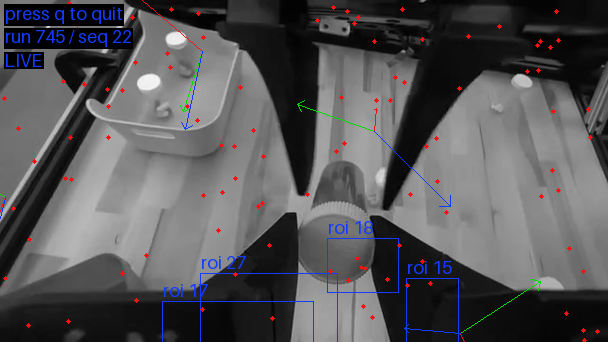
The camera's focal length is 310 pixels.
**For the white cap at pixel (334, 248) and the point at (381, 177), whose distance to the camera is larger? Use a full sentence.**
Measured from the camera, the farther of the white cap at pixel (334, 248) and the point at (381, 177) is the point at (381, 177).

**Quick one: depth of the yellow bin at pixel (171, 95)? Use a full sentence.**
In this image, the depth of the yellow bin at pixel (171, 95) is roughly 43.2 centimetres.

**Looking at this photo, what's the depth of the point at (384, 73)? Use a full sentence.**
The camera sees the point at (384, 73) at a depth of 49.7 centimetres.

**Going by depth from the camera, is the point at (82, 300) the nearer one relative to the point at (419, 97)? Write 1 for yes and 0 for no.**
1

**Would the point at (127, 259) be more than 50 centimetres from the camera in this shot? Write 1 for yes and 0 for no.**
0

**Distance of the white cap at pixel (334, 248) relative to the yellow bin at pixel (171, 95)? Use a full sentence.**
The direct distance between the yellow bin at pixel (171, 95) and the white cap at pixel (334, 248) works out to 41.2 centimetres.

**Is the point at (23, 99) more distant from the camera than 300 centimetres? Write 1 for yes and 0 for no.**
0

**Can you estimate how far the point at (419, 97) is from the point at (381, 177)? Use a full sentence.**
A string stretched from the point at (381, 177) to the point at (419, 97) would measure 23.1 centimetres.

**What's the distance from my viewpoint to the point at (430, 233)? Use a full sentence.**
The point at (430, 233) sits 37.5 centimetres from the camera.

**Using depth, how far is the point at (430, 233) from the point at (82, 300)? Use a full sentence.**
The straight-line distance between the point at (430, 233) and the point at (82, 300) is 38.9 centimetres.

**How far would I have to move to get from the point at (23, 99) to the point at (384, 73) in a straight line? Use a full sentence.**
A straight line from the point at (23, 99) to the point at (384, 73) would be 163.3 centimetres long.

